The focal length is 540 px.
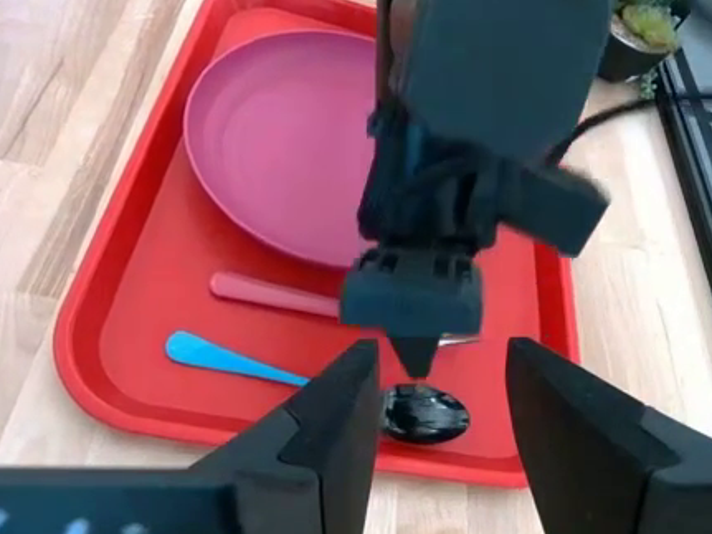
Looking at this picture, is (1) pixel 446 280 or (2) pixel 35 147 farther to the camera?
(2) pixel 35 147

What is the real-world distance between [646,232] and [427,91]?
0.428 metres

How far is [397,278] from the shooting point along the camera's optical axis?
8.31 inches

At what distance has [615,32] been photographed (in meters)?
0.553

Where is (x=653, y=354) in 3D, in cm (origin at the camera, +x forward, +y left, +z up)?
(42.8, -24.9, -7.3)

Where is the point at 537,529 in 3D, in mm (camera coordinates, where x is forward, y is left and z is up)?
(341, -120, -172)

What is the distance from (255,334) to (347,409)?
1.009 feet

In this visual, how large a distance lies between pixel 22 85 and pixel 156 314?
0.232m

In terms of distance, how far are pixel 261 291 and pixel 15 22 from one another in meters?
0.327

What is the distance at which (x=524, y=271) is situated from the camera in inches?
17.55

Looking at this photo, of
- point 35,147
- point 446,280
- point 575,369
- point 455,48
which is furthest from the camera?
point 35,147

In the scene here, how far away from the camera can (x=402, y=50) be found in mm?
164

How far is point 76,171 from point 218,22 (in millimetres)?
197

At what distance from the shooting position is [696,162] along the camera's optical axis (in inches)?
21.28

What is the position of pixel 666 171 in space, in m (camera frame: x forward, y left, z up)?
(0.548, -0.334, 0.103)

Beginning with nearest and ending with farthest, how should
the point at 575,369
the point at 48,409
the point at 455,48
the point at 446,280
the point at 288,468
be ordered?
the point at 288,468 → the point at 575,369 → the point at 455,48 → the point at 446,280 → the point at 48,409

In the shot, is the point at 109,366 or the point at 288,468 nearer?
the point at 288,468

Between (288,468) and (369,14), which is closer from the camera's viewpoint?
(288,468)

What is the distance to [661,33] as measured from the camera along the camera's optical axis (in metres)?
0.547

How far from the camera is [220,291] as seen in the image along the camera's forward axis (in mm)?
375

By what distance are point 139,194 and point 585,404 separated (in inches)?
14.77

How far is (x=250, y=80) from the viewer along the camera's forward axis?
467 millimetres

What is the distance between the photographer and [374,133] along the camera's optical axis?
25.6 cm
